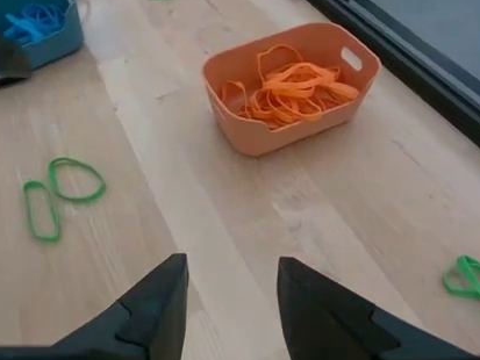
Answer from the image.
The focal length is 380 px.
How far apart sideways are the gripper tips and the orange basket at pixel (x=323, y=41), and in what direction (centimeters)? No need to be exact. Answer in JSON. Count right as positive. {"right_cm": 11}
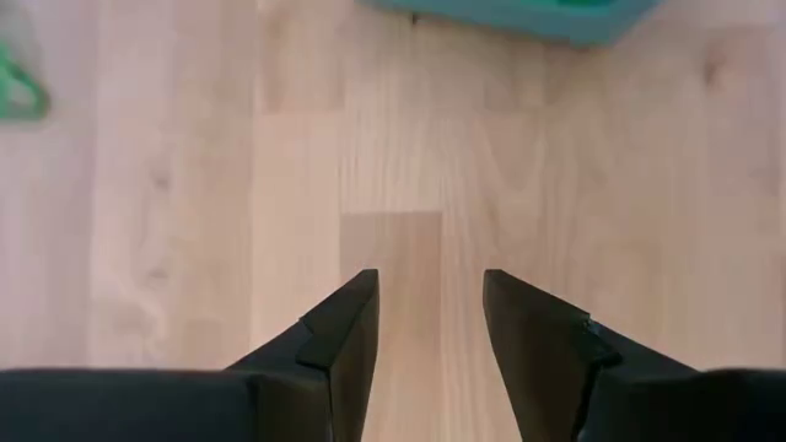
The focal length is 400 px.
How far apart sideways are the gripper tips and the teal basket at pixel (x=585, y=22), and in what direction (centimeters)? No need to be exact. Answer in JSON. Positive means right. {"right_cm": 7}
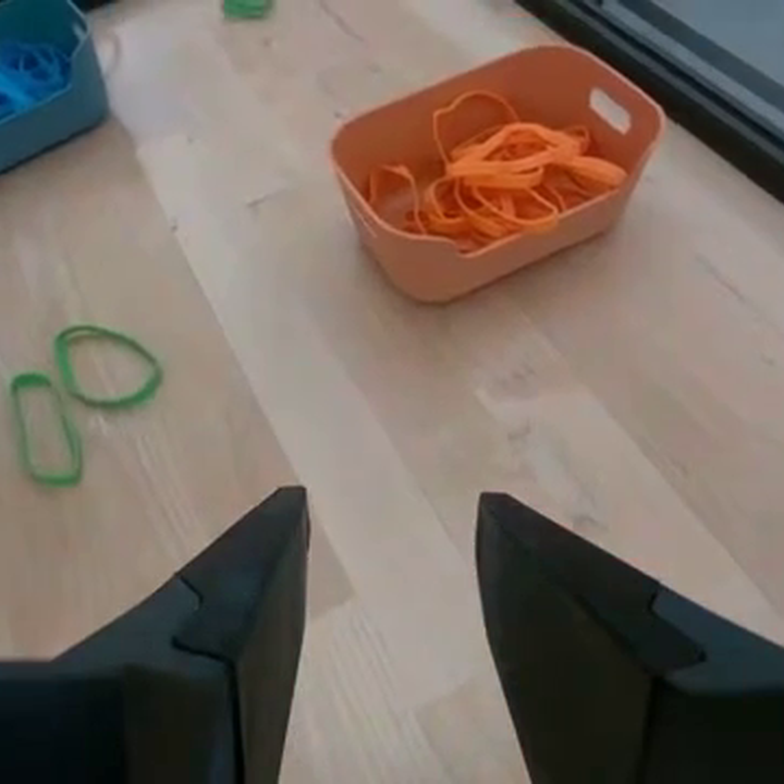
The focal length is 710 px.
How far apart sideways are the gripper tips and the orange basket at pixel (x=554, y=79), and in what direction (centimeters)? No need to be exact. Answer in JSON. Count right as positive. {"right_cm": 11}
